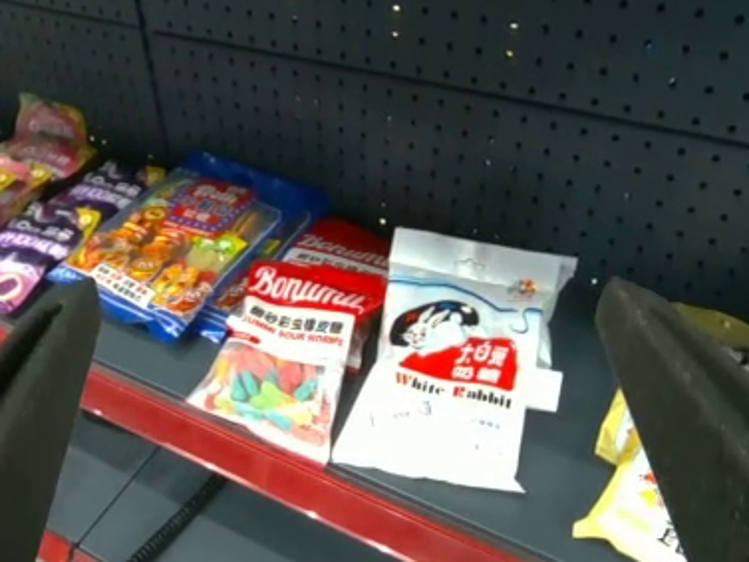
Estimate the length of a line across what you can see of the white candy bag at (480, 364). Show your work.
Physical size: about 14.3 cm
Edge pixels: (378, 345), (561, 380)
Size in the image = sqrt((561 - 378)^2 + (380 - 345)^2) = 186 px
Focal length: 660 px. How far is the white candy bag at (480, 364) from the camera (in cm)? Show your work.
Distance = focal length * physical size / size in the image = 660 * 14.3 / 186 = 50.7 cm
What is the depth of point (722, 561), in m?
0.088
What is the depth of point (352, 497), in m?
0.483
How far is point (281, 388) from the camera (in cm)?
52.2
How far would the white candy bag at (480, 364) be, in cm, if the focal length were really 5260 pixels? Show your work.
Distance = focal length * physical size / size in the image = 5260 * 14.3 / 186 = 404.4 cm
